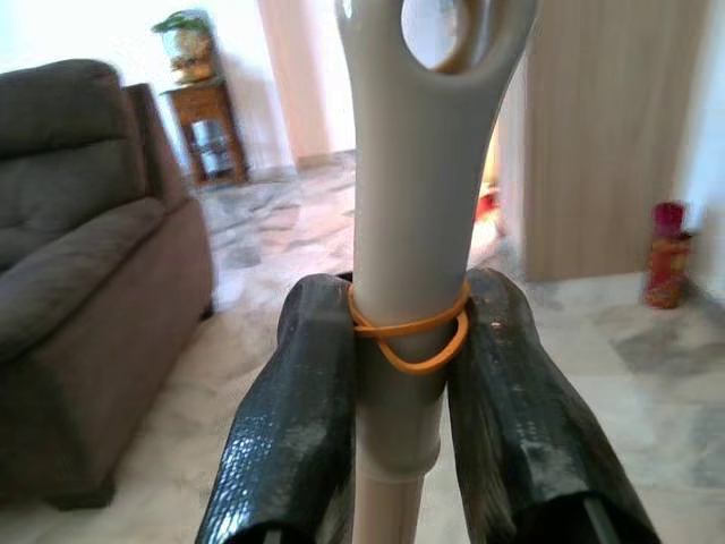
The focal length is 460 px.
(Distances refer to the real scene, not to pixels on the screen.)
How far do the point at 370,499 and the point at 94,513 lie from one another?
124.1 centimetres

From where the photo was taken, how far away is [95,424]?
0.99 meters

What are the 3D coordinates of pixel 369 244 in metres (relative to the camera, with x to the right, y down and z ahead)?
(0.001, -0.004, 0.073)

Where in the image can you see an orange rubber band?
(410,338)

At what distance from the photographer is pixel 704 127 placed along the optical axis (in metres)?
1.25

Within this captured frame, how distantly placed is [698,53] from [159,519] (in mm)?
1748

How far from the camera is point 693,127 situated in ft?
4.25

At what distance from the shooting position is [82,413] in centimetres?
95.5

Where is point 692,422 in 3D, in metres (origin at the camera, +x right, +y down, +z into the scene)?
(0.731, 0.339, 1.028)

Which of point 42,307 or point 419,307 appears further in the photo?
point 42,307

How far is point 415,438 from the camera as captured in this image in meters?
0.10

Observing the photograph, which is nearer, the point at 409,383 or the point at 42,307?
the point at 409,383

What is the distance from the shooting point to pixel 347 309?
0.255 feet

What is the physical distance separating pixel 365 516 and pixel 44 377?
1016 mm

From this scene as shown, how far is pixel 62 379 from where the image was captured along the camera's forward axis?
3.007 ft

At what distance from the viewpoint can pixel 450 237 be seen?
2.80 inches

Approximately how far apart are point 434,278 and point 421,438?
0.04 meters

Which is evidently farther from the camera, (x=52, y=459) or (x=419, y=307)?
(x=52, y=459)
